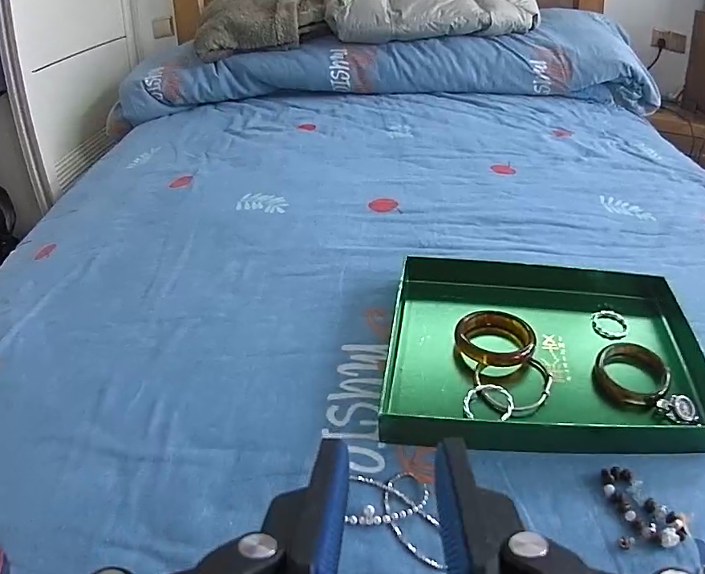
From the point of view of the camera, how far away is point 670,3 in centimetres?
140.4

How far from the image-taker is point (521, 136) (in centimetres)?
93.6

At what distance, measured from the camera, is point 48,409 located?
414 mm

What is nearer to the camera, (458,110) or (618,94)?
(458,110)

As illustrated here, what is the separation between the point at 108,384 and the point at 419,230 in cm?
41.3

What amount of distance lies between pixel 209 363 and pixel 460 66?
3.496 feet

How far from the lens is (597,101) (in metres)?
1.209

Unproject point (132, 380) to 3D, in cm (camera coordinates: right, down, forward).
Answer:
(-21.5, 8.7, 44.0)

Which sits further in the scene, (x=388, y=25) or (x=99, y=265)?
(x=388, y=25)

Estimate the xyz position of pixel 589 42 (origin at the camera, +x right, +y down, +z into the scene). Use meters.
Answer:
(0.664, -0.720, 1.177)

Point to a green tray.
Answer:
[399,335]

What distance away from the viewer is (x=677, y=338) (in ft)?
1.385

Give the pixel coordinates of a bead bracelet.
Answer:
(644, 508)

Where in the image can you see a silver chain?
(403, 508)

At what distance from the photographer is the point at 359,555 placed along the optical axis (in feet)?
0.960

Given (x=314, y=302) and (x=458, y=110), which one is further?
(x=458, y=110)

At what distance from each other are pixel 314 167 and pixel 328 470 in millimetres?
761

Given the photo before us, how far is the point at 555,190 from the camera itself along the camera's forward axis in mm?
728

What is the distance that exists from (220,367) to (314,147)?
0.576 m

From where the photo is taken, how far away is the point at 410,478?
0.338 meters
